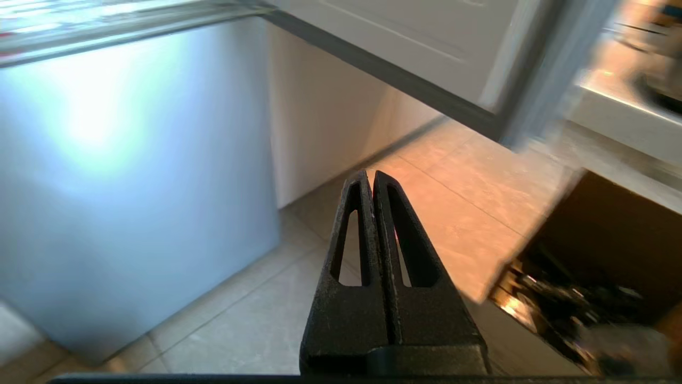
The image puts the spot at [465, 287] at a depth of 1150 mm.
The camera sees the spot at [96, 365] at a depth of 920 mm.
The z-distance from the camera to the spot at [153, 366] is 938 mm.
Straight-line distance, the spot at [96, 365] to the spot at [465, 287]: 1111 mm.
